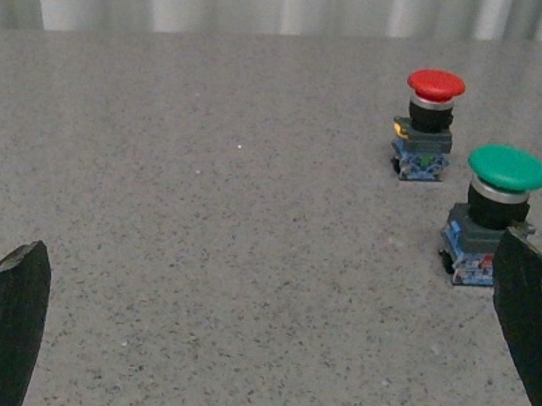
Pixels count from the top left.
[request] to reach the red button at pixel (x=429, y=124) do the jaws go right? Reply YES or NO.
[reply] YES.
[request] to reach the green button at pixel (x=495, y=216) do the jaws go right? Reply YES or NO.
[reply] YES.
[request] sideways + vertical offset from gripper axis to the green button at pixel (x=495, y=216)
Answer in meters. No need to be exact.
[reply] 0.14 m right, 0.10 m down.
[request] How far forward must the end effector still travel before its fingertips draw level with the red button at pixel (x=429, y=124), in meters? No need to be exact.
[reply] 0.25 m.
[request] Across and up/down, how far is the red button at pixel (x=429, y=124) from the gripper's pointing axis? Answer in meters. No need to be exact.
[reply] 0.14 m right, 0.11 m down.
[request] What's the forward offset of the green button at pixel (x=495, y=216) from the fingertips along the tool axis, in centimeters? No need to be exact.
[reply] 14 cm.
